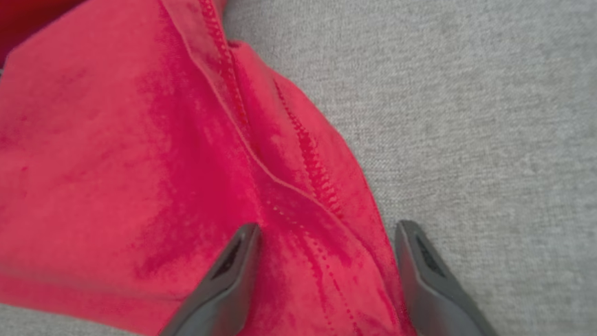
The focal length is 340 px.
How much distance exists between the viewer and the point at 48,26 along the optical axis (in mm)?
121

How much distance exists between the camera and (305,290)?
9.0 centimetres

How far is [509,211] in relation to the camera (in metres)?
0.079

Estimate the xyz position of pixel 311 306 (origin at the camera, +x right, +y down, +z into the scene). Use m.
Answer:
(0.003, 0.037, 0.088)

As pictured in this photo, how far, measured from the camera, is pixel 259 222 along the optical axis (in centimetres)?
10.3

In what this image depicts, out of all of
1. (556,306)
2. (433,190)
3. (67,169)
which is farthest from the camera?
(67,169)

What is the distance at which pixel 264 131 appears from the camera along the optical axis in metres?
0.106

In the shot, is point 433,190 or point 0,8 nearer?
point 433,190

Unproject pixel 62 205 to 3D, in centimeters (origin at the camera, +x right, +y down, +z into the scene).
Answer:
(-7.2, 1.2, 10.7)

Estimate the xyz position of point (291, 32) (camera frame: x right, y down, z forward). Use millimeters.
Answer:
(-2, -52, 138)

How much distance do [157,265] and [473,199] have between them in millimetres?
90

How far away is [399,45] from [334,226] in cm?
6.6

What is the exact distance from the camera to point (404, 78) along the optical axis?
0.109 meters

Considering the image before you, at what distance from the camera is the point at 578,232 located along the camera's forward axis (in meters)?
0.072

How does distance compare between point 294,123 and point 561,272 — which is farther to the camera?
point 294,123

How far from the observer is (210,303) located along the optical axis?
2.89 inches

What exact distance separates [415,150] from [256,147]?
0.047 metres

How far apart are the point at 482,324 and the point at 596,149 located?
5.4cm

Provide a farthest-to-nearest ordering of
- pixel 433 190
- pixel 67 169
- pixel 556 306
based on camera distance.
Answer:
pixel 67 169
pixel 433 190
pixel 556 306

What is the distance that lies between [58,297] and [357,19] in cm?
15.0

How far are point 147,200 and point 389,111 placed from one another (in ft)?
0.256

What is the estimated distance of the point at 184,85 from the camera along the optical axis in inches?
4.41

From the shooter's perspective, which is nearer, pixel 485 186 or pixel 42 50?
pixel 485 186
